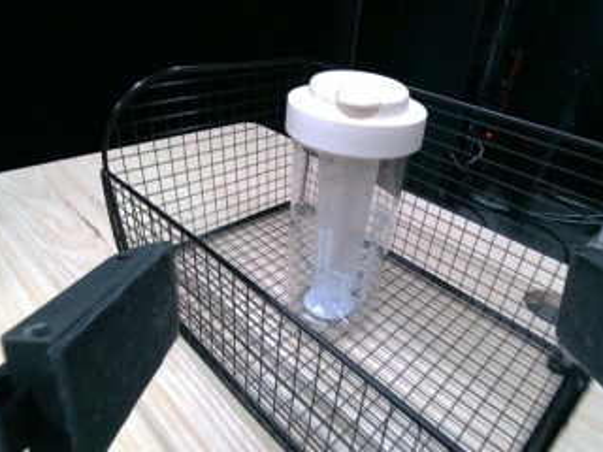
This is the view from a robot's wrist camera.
Relative to the camera, pixel (302, 31) is deeper than pixel (277, 155) by 78.7cm.
Along the camera's viewing axis, pixel (381, 371) is 28.9cm out.
Relative to the camera, pixel (155, 177) sits at a depth of 52.8cm.
